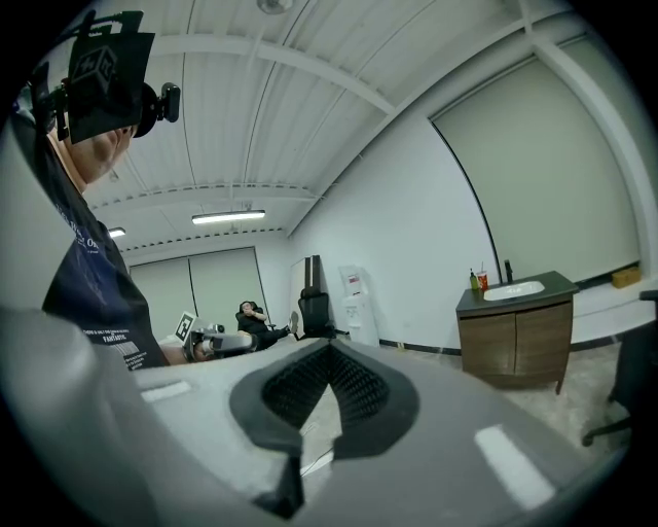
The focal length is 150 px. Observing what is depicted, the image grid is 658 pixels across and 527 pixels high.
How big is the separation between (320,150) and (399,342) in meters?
2.767

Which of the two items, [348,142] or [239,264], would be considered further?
[239,264]

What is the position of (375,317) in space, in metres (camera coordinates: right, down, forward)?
(0.639, 0.802, 2.111)

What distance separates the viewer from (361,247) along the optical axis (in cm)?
216.9

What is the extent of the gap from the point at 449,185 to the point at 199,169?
275.7 centimetres

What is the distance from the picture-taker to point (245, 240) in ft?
11.766

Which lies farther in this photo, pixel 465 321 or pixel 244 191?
pixel 244 191

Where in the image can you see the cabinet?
[518,346]

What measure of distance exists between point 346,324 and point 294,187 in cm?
260.6

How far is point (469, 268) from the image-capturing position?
3.642 feet

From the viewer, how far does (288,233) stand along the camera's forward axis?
13.298 ft

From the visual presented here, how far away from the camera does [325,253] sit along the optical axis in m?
2.940

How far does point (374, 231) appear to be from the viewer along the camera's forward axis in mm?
1942

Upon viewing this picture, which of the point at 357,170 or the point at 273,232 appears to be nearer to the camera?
the point at 357,170

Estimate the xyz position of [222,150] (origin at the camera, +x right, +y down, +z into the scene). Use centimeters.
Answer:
(-123.2, -125.9, 131.1)

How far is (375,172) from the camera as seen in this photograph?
5.788 feet

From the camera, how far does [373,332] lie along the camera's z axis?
205.0 centimetres

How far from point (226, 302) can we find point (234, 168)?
9.424 feet
